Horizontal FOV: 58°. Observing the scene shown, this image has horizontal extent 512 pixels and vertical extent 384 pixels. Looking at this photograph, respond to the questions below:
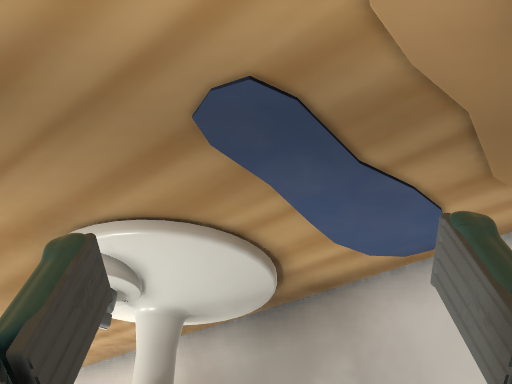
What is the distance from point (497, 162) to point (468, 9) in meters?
0.120

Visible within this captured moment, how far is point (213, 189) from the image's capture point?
1.041 ft

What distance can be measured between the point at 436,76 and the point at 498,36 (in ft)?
0.101

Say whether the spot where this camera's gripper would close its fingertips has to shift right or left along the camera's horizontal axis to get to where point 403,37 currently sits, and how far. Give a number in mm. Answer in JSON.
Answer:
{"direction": "right", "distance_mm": 63}

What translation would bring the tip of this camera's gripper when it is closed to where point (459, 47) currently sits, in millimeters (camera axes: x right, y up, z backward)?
(90, 85, -75)

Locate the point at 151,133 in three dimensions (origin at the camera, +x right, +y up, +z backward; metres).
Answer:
(-0.061, 0.034, -0.269)

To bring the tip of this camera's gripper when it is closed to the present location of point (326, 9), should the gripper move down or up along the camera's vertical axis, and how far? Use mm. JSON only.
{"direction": "up", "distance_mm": 100}

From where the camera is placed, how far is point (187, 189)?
12.48 inches

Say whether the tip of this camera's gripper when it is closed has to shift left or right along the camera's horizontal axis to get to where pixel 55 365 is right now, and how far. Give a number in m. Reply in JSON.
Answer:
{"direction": "left", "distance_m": 0.050}

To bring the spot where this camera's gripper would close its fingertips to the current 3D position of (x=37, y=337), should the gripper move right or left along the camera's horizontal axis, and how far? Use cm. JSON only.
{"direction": "left", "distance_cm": 5.0}

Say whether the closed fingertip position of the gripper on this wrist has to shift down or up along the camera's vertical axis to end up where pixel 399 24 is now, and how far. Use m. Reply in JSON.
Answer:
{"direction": "up", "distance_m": 0.092}

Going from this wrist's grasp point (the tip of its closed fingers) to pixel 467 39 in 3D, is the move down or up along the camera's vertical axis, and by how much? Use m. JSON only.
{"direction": "up", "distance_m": 0.087}

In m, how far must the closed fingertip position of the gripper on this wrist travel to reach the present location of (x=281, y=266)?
0.290

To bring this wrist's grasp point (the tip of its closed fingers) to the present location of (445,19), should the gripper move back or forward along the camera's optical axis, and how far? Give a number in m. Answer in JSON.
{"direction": "forward", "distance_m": 0.062}

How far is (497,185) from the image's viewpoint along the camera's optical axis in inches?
12.47

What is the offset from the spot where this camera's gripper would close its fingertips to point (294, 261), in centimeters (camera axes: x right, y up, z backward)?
(3.1, -4.4, -27.7)

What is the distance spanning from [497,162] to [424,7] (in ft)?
0.431

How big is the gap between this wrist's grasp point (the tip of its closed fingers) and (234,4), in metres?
0.121

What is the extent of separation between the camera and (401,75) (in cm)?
23.5

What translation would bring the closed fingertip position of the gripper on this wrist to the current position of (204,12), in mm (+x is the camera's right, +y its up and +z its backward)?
(-26, 99, -68)
